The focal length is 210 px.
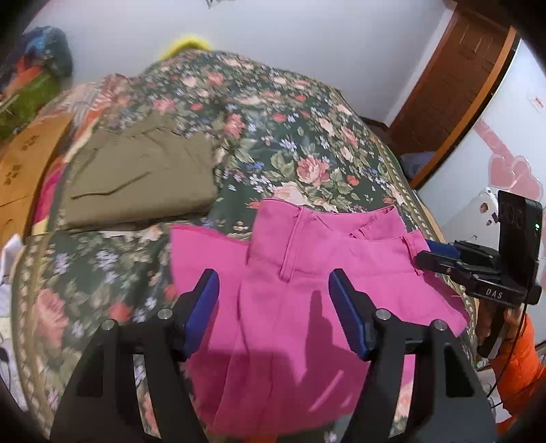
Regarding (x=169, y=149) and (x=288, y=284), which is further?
(x=169, y=149)

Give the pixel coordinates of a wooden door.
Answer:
(454, 89)

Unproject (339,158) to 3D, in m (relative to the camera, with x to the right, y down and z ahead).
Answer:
(0.121, -0.114, 0.361)

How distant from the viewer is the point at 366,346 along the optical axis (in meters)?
0.06

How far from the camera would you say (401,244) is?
18.9cm

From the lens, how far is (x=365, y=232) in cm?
19.4

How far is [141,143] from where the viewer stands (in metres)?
0.24

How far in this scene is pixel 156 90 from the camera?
0.39m

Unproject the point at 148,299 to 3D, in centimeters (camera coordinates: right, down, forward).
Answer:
(-12.0, 7.6, 16.5)

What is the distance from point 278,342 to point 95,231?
223mm

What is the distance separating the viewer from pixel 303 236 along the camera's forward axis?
0.15 m

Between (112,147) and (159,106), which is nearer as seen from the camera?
(112,147)

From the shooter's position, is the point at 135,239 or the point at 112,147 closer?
the point at 135,239

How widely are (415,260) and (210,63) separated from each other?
66.1 cm

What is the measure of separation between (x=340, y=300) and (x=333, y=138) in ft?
1.17

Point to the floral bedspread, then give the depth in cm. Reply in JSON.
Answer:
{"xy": [290, 143], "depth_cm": 33.1}

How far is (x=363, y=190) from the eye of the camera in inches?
13.64

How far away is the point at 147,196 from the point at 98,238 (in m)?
0.08

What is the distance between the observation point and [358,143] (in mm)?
419
